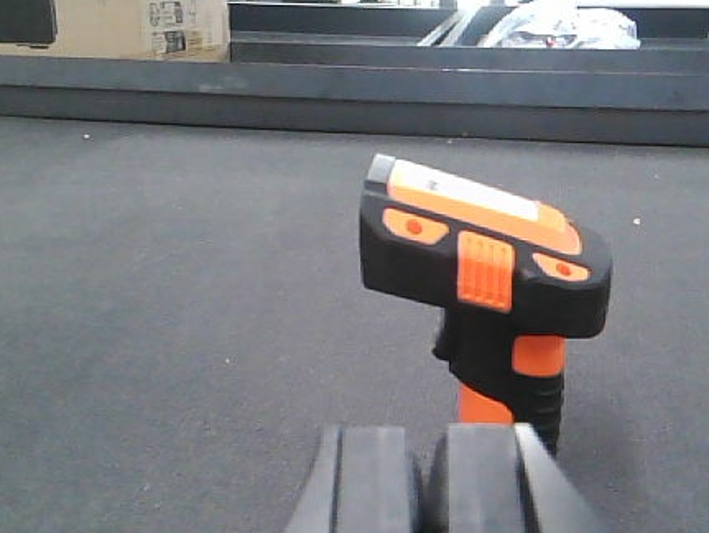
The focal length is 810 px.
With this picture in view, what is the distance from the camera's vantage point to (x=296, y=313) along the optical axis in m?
0.60

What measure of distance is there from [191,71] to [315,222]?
0.35m

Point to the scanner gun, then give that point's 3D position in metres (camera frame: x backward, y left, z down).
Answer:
[487,280], at (-0.295, -0.049, 0.005)

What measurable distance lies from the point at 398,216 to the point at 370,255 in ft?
0.06

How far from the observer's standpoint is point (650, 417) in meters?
0.47

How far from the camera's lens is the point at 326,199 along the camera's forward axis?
78.8 cm

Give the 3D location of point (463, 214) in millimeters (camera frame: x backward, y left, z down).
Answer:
(-303, -41, -20)

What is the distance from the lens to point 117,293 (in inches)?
25.37

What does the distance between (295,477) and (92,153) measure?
62.0cm

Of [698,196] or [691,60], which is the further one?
[691,60]

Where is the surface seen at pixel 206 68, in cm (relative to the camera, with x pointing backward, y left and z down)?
(-98.2, 17.4, -23.5)

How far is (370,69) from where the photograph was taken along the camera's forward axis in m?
0.93

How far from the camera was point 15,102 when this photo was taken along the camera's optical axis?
1.07 m

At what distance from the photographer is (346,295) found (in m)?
0.62

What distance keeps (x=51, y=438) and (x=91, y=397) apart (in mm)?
40

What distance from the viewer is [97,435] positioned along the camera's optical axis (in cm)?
49.0

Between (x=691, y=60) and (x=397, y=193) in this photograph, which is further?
(x=691, y=60)
